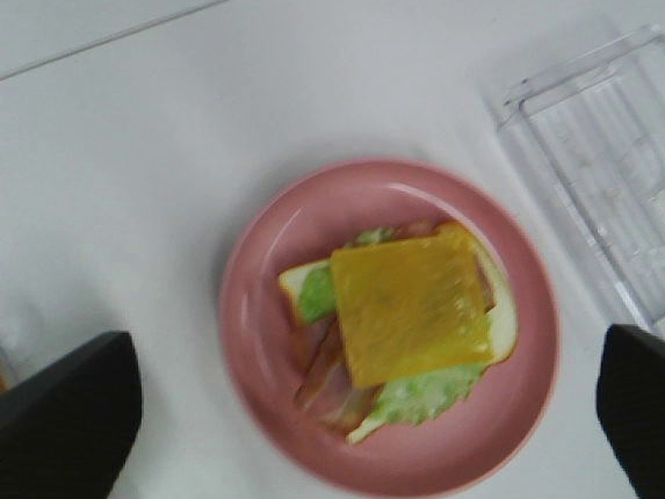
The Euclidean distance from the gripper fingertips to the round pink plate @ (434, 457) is 26 cm.
